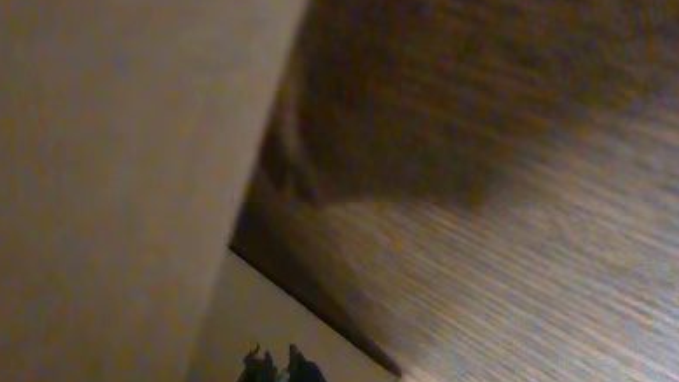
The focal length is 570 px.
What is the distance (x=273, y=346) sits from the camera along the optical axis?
138mm

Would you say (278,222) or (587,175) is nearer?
(587,175)

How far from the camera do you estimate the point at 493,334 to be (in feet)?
0.341

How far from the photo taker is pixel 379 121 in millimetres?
91

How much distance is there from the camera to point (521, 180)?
8.0 cm

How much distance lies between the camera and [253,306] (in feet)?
0.481

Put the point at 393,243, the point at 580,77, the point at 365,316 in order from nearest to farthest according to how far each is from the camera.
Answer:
1. the point at 580,77
2. the point at 393,243
3. the point at 365,316

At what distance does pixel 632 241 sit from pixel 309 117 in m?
0.054

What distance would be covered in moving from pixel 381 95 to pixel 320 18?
0.049 feet

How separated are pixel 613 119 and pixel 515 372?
5.7 cm

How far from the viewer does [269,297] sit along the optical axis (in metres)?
0.148

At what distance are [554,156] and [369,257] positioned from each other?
51 millimetres

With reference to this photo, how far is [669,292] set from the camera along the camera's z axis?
0.074m

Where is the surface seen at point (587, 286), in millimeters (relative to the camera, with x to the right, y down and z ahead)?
(34, 13, 83)

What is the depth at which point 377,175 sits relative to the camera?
99 millimetres

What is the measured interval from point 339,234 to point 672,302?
0.060 metres

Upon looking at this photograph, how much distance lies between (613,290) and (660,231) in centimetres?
1.3

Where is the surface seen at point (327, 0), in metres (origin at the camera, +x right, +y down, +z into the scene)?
(-0.002, -0.028, 0.083)

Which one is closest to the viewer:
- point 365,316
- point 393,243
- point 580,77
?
point 580,77

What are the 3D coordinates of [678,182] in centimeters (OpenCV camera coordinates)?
(3.7, -0.1, 6.6)

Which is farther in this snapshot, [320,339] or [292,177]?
[320,339]

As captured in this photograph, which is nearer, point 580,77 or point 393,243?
point 580,77

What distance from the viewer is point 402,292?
0.380 feet
